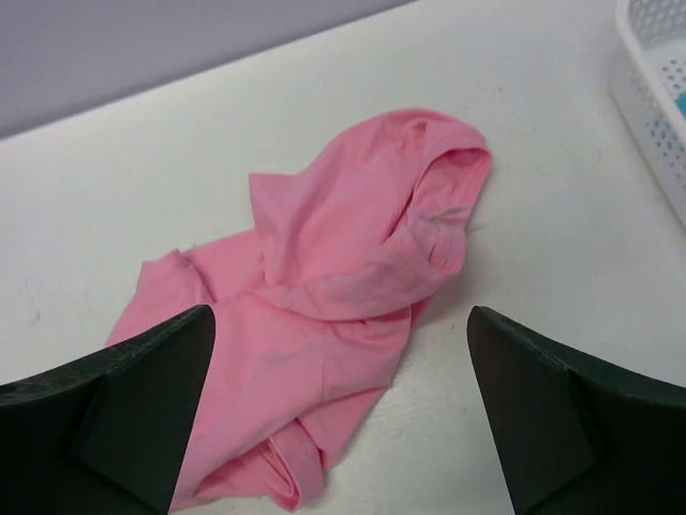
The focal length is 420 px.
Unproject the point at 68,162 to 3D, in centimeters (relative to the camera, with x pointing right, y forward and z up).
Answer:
(-35.6, 54.5, 12.2)

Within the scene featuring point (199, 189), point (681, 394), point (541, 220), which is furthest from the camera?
point (199, 189)

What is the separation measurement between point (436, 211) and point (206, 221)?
24.8cm

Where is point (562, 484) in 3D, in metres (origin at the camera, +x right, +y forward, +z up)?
(0.045, 0.084, -0.046)

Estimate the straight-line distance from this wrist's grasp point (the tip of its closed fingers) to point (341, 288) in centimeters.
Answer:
20.1

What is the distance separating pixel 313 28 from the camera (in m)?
0.54

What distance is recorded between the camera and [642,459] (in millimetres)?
61

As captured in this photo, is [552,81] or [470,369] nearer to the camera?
[470,369]

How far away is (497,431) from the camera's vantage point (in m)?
0.12

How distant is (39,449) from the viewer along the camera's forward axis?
0.07 metres

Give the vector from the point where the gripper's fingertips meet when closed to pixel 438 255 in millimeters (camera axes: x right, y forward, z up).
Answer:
(80, 184, 19)

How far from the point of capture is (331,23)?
1.746 ft

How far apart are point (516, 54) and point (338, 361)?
0.39 meters

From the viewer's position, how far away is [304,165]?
0.47m

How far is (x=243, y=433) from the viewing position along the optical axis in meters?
0.32

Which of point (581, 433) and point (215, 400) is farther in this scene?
point (215, 400)

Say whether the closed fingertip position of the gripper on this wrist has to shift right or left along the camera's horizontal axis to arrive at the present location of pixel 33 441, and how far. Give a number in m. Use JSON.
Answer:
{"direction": "left", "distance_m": 0.045}

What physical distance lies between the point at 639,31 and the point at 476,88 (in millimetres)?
154

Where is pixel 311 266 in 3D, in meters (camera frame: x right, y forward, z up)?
(-0.028, 0.408, -0.010)

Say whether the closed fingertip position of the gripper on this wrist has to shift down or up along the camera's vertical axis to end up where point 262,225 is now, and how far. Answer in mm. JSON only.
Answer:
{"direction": "up", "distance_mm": 50}

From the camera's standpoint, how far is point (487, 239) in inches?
15.51

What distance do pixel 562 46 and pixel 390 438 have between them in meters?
0.45

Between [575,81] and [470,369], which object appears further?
[575,81]

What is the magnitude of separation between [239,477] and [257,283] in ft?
0.56

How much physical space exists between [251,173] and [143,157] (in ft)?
0.51

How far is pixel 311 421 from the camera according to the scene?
0.34m

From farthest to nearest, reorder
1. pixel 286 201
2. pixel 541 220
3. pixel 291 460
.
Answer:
pixel 286 201
pixel 541 220
pixel 291 460
